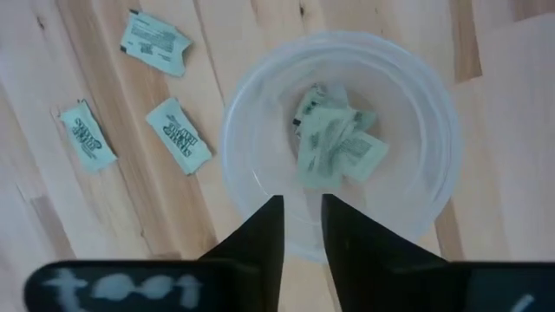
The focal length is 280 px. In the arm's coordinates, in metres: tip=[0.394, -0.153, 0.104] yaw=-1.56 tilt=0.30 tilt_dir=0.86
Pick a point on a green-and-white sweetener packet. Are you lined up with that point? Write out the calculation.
Green-and-white sweetener packet: pixel (334, 149)
Where the gripper would land: (324, 165)
Gap right in the picture ~ 0.006 m
Gap up in the picture ~ 0.012 m
Picture right, in the arm's axes = (cos(yaw), sin(yaw)) = (cos(-1.56), sin(-1.56)) = (0.011, -1.000)
Picture up, in the arm's axes = (-sin(yaw), cos(yaw)) = (1.000, 0.011)
Move = gap right * picture right + gap up * picture up = 0.006 * (0.011, -1.000) + 0.012 * (1.000, 0.011) = (0.012, -0.006) m
Target = tip + move = (0.394, -0.153) + (0.012, -0.006) = (0.406, -0.159) m
Distance to move = sqrt(0.012**2 + (-0.006)**2) = 0.013 m
Lined up (within 0.02 m)? 0.013 < 0.02, so yes
